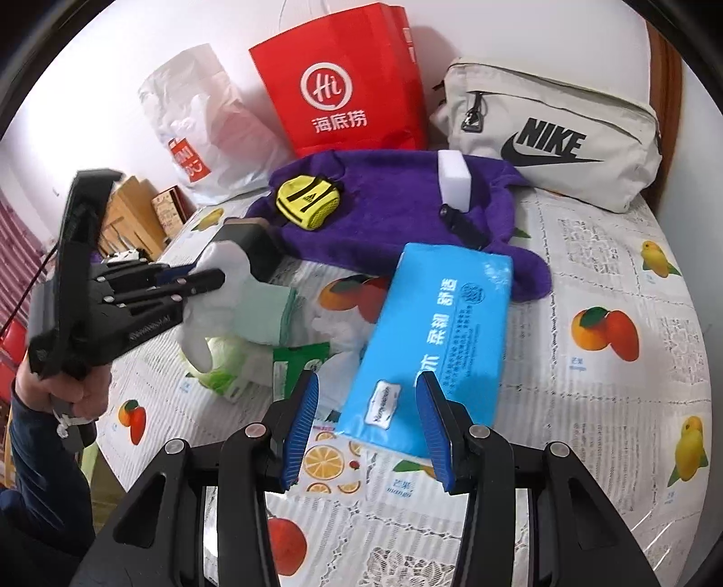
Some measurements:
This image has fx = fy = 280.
Which one is more distant from the lens: the point at (173,349) or the point at (209,255)?
Options: the point at (173,349) | the point at (209,255)
Answer:
the point at (173,349)
what depth is the point at (416,486) at
Options: 31.9 cm | 8.4 cm | 16.3 cm
Answer:
16.3 cm
Which is closer to the camera if you compare the point at (393,416) and the point at (519,291)?
Options: the point at (519,291) | the point at (393,416)
Answer:
the point at (393,416)
